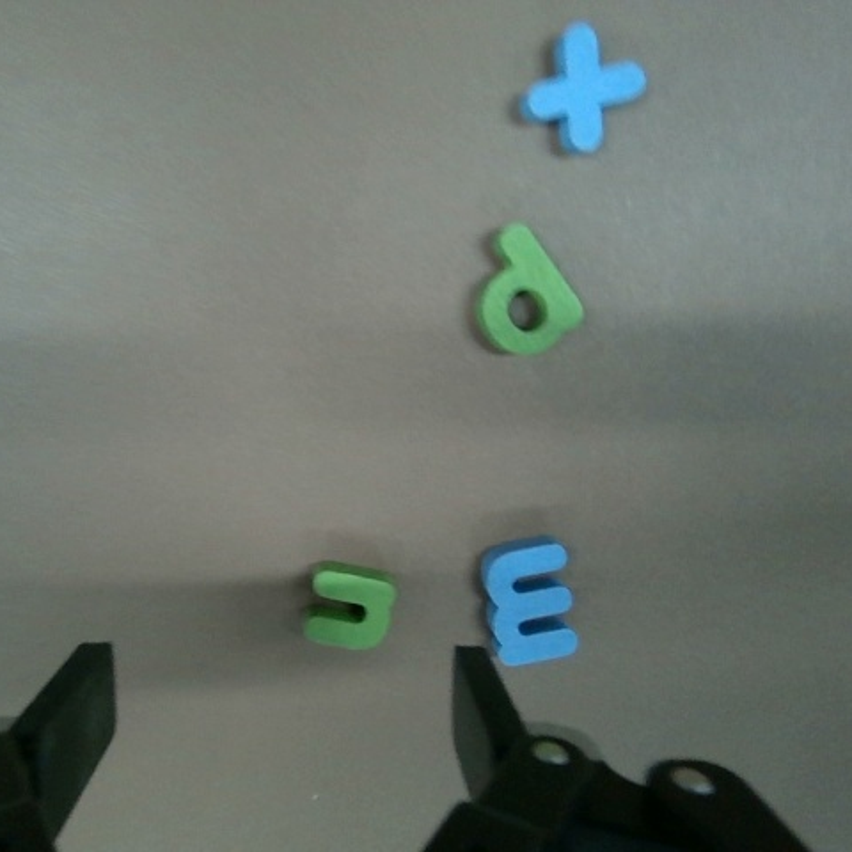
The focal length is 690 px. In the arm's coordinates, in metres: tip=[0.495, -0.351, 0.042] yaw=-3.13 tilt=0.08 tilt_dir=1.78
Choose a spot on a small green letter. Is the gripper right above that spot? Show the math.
Small green letter: pixel (368, 590)
Spot straight below the gripper: (288, 615)
Offset right in the picture ≈ 0.023 m
Offset up in the picture ≈ 0.012 m
Picture right, in the arm's axes = (cos(yaw), sin(yaw)) = (cos(-3.13), sin(-3.13)) = (-1.000, -0.012)
Picture up, in the arm's axes = (-sin(yaw), cos(yaw)) = (0.012, -1.000)
Move = offset right × picture right + offset up × picture up = 0.023 × (-1.000, -0.012) + 0.012 × (0.012, -1.000) = (-0.023, -0.012) m
Goal = tip + move = (0.495, -0.351) + (-0.023, -0.012) = (0.472, -0.363) m
Distance to move = √((-0.023)² + (-0.012)²) = 0.026 m
Lined up (within 0.02 m)? 0.026 ≥ 0.02, so no
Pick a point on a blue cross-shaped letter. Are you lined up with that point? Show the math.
Blue cross-shaped letter: pixel (570, 98)
Spot straight below the gripper: (288, 615)
Offset right in the picture ≈ 0.076 m
Offset up in the picture ≈ 0.143 m
Picture right, in the arm's axes = (cos(yaw), sin(yaw)) = (cos(-3.13), sin(-3.13)) = (-1.000, -0.012)
Picture up, in the arm's axes = (-sin(yaw), cos(yaw)) = (0.012, -1.000)
Move = offset right × picture right + offset up × picture up = 0.076 × (-1.000, -0.012) + 0.143 × (0.012, -1.000) = (-0.074, -0.144) m
Goal = tip + move = (0.495, -0.351) + (-0.074, -0.144) = (0.421, -0.495) m
Distance to move = √((-0.074)² + (-0.144)²) = 0.162 m
Lined up (within 0.02 m)? 0.162 ≥ 0.02, so no
